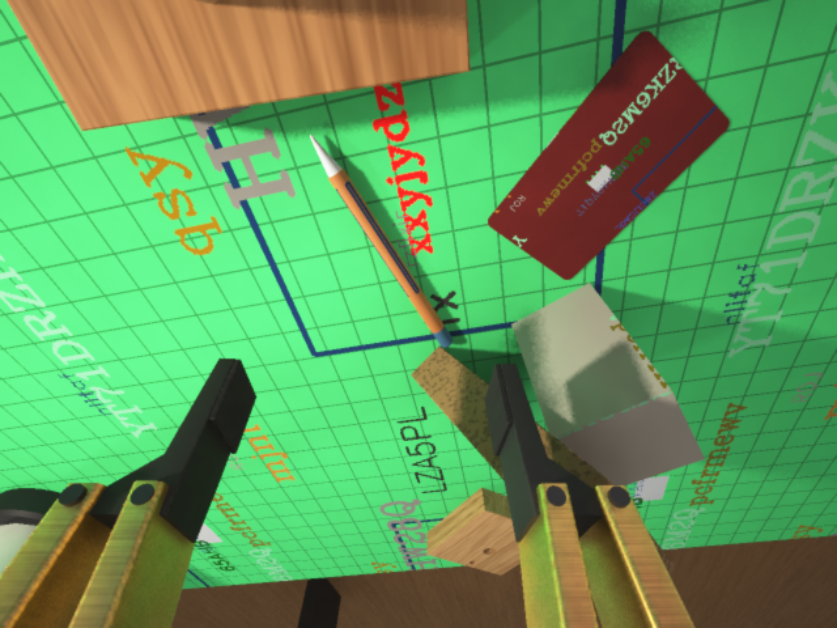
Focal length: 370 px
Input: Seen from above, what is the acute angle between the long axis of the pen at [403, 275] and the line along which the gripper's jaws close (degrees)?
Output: 58
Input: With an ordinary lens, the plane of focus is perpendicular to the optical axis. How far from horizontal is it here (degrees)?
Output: 34
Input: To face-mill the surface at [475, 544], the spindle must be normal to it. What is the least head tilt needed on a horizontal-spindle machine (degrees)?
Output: 90
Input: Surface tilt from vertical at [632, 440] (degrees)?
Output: 90
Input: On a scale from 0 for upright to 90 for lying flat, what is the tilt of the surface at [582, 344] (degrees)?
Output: 0
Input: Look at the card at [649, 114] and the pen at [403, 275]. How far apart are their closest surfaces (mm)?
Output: 43
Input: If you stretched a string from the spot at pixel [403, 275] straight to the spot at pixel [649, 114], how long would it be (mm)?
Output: 118
